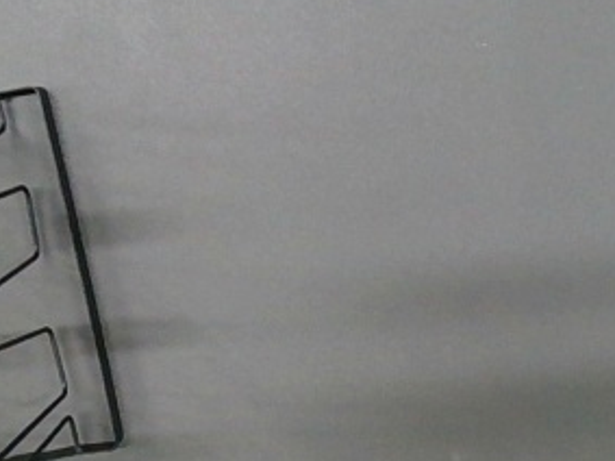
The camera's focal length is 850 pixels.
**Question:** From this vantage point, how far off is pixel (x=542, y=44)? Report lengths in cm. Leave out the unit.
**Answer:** 47.6

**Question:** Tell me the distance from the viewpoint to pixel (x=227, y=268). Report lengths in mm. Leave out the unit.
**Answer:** 505

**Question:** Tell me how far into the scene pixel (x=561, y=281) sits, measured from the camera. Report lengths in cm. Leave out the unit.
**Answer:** 49.7

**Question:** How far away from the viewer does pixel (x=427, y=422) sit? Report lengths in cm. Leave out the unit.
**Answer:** 51.5

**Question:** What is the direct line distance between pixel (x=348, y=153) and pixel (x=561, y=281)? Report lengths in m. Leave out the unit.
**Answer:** 0.147

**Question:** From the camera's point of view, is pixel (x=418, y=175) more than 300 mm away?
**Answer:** Yes.

